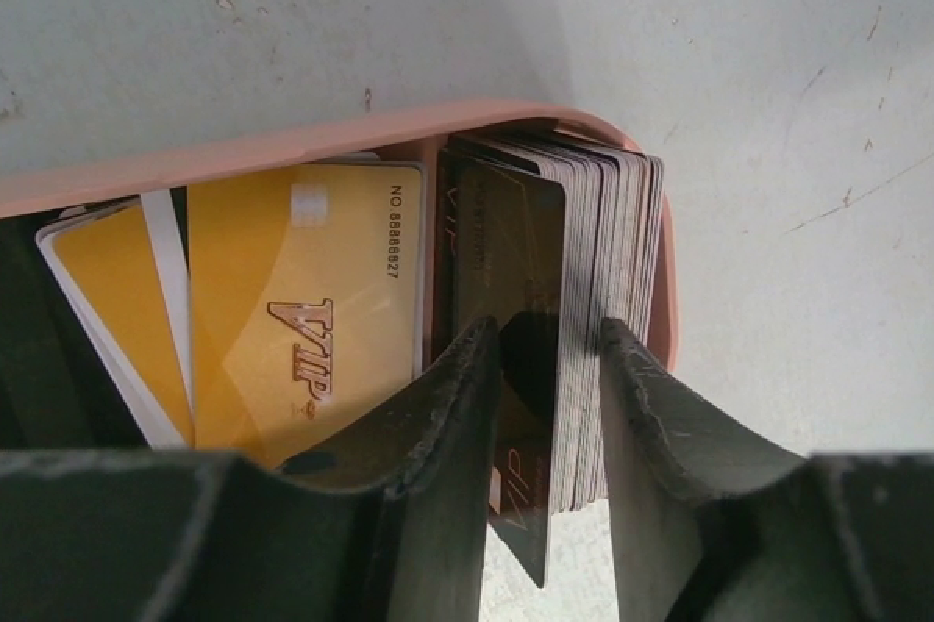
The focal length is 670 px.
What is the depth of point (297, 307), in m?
0.167
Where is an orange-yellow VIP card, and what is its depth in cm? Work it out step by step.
Pixel: (305, 232)
Edge pixels: (192, 314), (419, 314)
Size in pixels = 419 - 192 = 227 px
Actual size: about 5.4 cm
Depth = focal length * actual size / size in pixels = 670 * 5.4 / 227 = 15.9 cm
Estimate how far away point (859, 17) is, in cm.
22.8
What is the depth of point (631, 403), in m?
0.094
